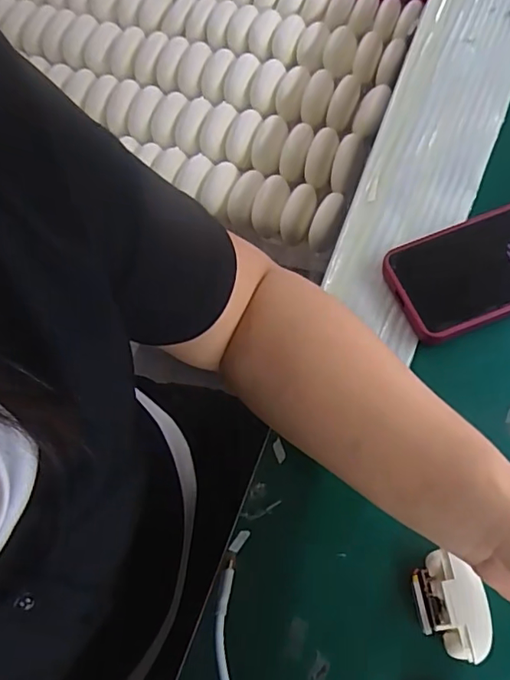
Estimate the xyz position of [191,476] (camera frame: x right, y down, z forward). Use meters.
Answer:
(-0.059, 0.129, 0.489)

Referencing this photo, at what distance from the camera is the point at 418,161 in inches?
17.85

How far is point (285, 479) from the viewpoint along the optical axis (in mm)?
351

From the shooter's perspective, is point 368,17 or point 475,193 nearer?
point 475,193

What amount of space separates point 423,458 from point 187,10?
2.191 feet

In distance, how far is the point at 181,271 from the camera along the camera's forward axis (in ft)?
1.055

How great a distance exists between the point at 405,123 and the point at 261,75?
0.253 meters

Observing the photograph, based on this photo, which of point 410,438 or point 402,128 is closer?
point 410,438

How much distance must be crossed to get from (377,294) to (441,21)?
280 mm

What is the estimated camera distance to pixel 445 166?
44.1 centimetres

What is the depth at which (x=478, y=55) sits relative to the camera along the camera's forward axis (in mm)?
497

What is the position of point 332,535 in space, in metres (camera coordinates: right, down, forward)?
(0.051, 0.128, 0.331)

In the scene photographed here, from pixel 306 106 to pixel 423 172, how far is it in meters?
0.243

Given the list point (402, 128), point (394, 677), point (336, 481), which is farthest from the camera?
point (402, 128)

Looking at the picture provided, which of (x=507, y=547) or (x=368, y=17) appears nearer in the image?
(x=507, y=547)

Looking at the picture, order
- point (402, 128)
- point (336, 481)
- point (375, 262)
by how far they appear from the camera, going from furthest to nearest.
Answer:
point (402, 128) → point (375, 262) → point (336, 481)

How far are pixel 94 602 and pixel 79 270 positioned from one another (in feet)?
0.595

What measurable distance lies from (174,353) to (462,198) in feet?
0.854

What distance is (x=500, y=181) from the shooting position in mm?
438

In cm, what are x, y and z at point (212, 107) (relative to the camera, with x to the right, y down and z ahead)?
(-4.6, -26.1, 66.3)

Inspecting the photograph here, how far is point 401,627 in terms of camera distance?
0.983 feet

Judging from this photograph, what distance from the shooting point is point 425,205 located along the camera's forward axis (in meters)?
0.431

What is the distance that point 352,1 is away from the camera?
0.708m
